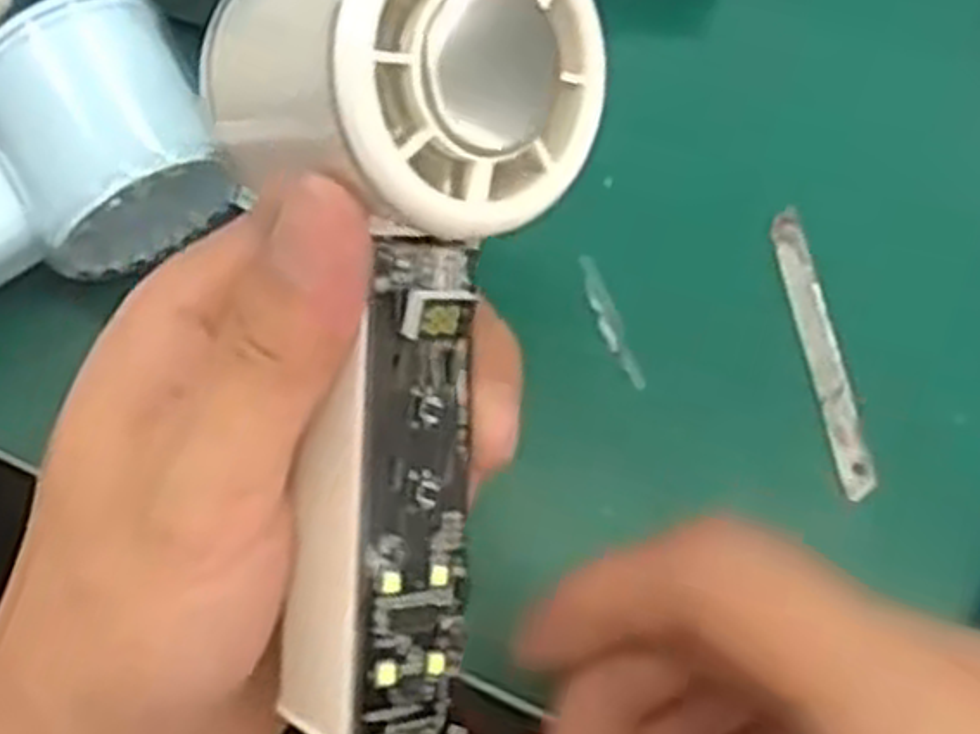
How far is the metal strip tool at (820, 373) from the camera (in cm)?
35.1
